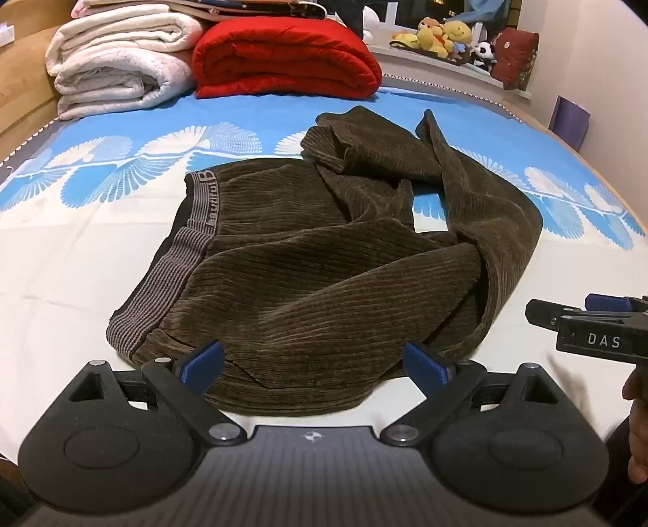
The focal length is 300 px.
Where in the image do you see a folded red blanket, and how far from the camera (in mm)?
(283, 61), 699 mm

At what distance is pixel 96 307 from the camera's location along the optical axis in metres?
0.26

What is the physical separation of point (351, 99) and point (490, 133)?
45.6 centimetres

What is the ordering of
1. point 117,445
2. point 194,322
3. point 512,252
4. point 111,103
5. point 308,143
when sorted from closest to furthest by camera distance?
1. point 117,445
2. point 194,322
3. point 512,252
4. point 308,143
5. point 111,103

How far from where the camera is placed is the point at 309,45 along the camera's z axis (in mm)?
656

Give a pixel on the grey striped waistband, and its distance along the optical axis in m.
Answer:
(170, 267), 0.286 m

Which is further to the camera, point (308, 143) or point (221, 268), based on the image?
point (308, 143)

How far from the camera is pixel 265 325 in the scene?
10.10 inches

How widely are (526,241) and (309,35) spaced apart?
0.73 m

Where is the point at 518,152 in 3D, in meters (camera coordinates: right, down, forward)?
(0.606, -0.358, 0.696)

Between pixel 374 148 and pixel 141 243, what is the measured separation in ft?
1.19

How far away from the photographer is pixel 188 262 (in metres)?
0.29

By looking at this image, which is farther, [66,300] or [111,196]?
[111,196]

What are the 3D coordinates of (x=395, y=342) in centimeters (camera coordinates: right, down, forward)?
(6.7, 6.0, 24.2)

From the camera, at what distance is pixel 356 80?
2.484 feet

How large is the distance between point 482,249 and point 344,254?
0.522ft

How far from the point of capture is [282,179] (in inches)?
16.63

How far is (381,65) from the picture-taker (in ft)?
3.69

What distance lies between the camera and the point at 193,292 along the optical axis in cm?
26.8
